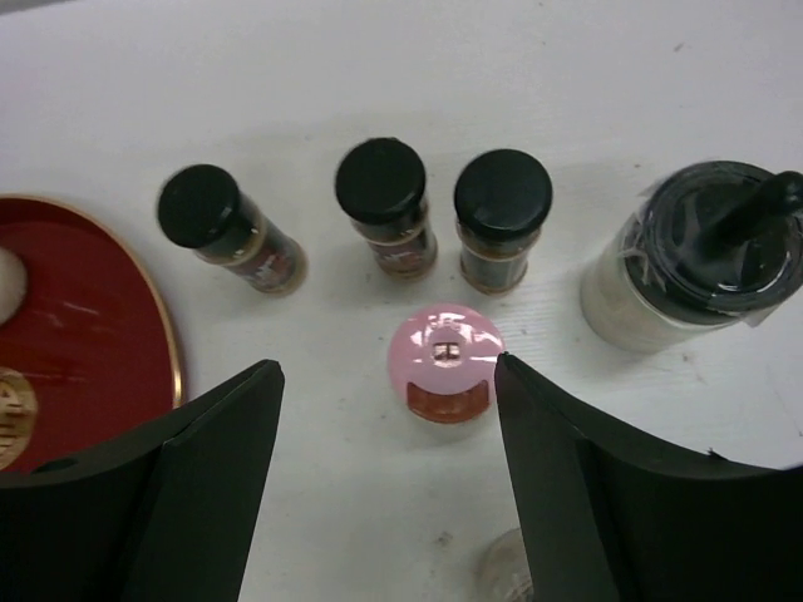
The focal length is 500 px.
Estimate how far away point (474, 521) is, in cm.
27.5
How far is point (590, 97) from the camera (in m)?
0.322
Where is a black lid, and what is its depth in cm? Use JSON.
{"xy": [503, 191], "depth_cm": 20.5}
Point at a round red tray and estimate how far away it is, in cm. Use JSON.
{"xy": [90, 370], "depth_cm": 32.2}
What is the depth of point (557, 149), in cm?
31.7
